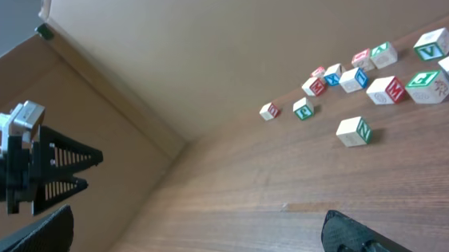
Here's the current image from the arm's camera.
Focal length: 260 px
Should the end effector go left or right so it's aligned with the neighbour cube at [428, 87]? It's right for the neighbour cube at [428, 87].
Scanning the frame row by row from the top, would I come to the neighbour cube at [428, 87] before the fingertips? Yes.
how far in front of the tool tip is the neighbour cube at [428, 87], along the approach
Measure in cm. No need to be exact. Roughly 24 cm ahead of the tips.
